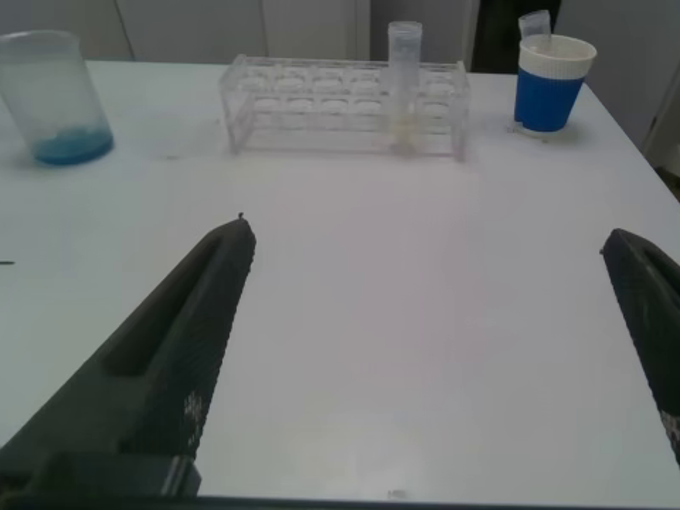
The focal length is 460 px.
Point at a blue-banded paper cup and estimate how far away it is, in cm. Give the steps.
Location: (556, 63)
Opposite edges: (550, 131), (559, 36)
Apparent span = √((559 − 550)² + (131 − 36)²) = 95 px
Actual span ≈ 10.2 cm
Depth = focal length × actual span ÷ apparent span = 460 × 10.2 ÷ 95 = 49.4 cm
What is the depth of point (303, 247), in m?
0.368
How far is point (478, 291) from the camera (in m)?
0.339
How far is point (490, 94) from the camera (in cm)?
60.0
